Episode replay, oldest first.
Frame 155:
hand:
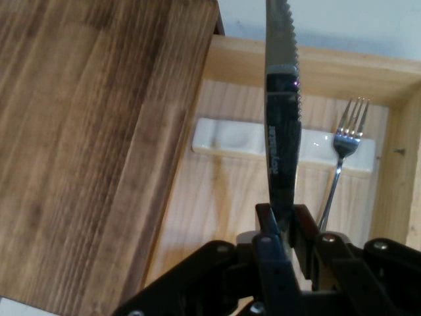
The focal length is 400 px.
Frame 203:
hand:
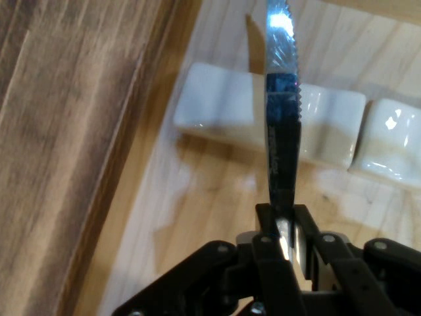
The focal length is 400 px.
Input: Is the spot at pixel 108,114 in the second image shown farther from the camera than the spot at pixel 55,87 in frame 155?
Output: No.
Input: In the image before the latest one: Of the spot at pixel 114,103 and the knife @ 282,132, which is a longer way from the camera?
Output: The spot at pixel 114,103.
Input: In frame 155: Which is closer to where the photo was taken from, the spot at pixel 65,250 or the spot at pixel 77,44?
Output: The spot at pixel 65,250.
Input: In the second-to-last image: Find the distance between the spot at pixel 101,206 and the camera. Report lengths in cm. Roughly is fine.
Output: About 39 cm.
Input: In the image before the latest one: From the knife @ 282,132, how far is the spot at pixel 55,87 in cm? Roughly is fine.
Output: About 35 cm.
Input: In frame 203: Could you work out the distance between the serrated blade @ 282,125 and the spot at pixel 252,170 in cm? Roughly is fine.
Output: About 9 cm.
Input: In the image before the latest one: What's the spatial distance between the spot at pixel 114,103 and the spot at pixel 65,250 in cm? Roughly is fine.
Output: About 15 cm.
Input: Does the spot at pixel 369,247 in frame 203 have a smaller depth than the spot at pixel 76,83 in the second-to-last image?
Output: Yes.
